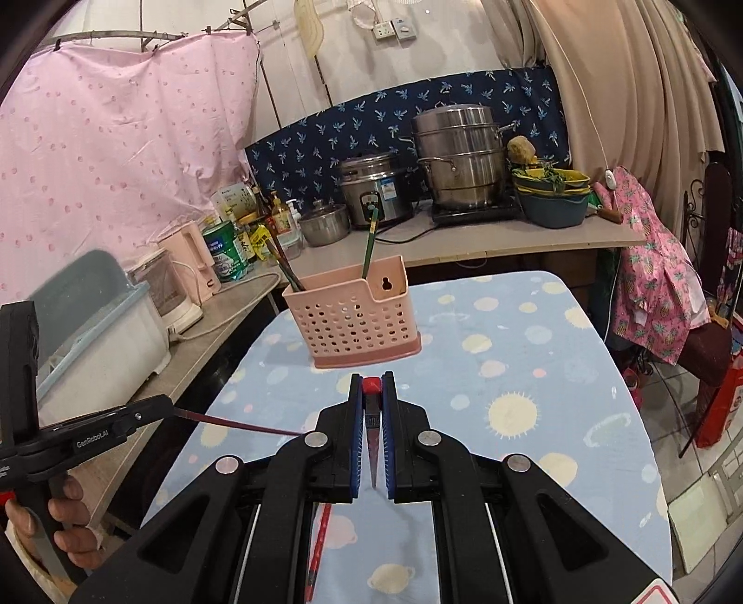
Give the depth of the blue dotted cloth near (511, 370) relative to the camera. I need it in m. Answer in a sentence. The blue dotted cloth near (511, 370) has a depth from the camera of 0.361 m.
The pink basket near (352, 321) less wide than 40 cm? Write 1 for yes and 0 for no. 1
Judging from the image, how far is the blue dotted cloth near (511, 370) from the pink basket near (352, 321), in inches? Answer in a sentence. The actual distance between the blue dotted cloth near (511, 370) and the pink basket near (352, 321) is close to 9.5 in.
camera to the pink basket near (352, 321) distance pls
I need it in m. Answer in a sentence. Looking through the camera, the pink basket near (352, 321) is about 0.428 m away.
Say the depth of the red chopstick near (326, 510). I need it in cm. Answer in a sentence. The camera is separated from the red chopstick near (326, 510) by 26.0 cm.
